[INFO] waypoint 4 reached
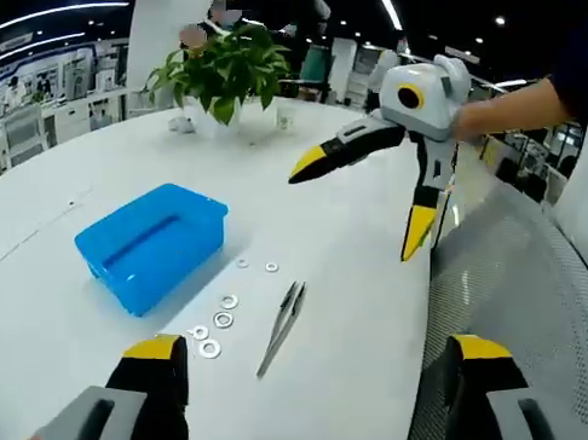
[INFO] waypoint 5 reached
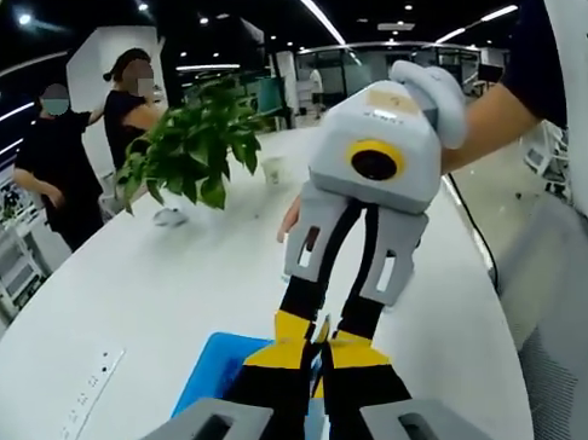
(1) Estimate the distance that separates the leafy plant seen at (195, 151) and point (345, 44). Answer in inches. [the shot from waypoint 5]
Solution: 242.4 inches.
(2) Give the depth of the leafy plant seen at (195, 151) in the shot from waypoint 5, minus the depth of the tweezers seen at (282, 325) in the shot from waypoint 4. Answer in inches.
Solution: 9.0 inches.
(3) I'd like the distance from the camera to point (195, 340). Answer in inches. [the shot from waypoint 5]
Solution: 13.1 inches.
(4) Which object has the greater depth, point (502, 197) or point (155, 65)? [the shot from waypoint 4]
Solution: Point (155, 65).
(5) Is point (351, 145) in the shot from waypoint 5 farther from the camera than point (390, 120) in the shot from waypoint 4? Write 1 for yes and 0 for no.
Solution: 0
